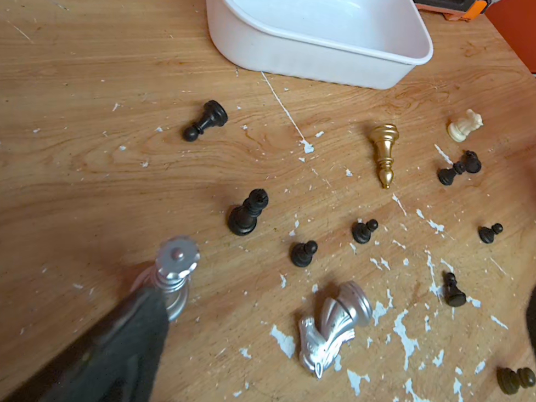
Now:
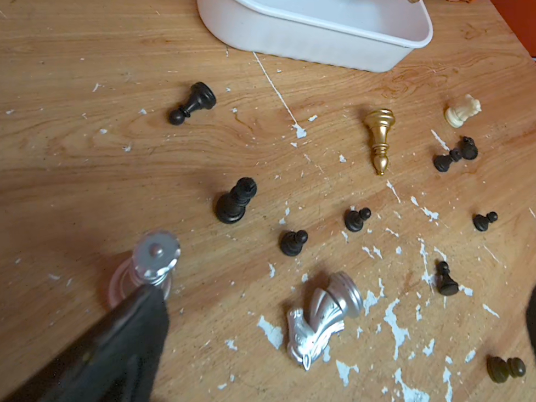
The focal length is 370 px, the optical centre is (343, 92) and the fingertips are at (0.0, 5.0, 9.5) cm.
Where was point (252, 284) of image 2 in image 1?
[264, 294]
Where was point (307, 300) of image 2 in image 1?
[318, 309]
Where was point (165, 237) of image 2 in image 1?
[186, 242]
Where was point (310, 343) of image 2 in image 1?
[322, 351]
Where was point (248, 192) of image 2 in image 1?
[260, 203]
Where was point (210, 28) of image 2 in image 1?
[221, 50]
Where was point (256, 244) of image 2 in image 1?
[267, 255]
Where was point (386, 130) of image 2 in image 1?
[390, 144]
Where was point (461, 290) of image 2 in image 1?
[469, 301]
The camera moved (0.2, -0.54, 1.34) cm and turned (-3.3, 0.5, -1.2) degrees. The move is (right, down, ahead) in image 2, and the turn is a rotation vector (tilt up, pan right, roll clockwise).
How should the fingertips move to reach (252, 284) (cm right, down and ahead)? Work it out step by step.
Same point in image 1: (264, 294)
Lens distortion: small
Corrected for the turn = (264, 294) rotated by (3.3, -0.5, 1.2) degrees = (259, 266)
Shift in y = 266 − 284 = -18 px
Pixels from centre = 266 − 92 = 174 px
Depth = (focal length × move down − pixels from centre × move ahead) ÷ shift = (370 × (-0.54) − 174 × 1.34) ÷ (-18) = (-199.8 − 233.16) ÷ (-18) = -432.96 ÷ (-18) = 24.1 cm
Right of the camera ≈ -6.0 cm
Down from the camera ≈ 11.8 cm
Offset = (right, down, depth) − fingertips = (-6.0, 11.8, 24.1) − (0.0, 5.0, 9.5) = (-6.0, 6.8, 14.6) cm
Between the fingers? no
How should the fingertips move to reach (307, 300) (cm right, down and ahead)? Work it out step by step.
Same point in image 1: (318, 309)
Lens distortion: small
Corrected for the turn = (318, 309) rotated by (3.3, -0.5, 1.2) degrees = (311, 281)
Shift in y = 281 − 300 = -19 px
Pixels from centre = 281 − 92 = 189 px
Depth = (focal length × move down − pixels from centre × move ahead) ÷ shift = (370 × (-0.54) − 189 × 1.34) ÷ (-19) = (-199.8 − 253.26) ÷ (-19) = -453.06 ÷ (-19) = 23.8 cm
Right of the camera ≈ -2.3 cm
Down from the camera ≈ 12.6 cm
Offset = (right, down, depth) − fingertips = (-2.3, 12.6, 23.8) − (0.0, 5.0, 9.5) = (-2.3, 7.6, 14.3) cm
Between the fingers? no
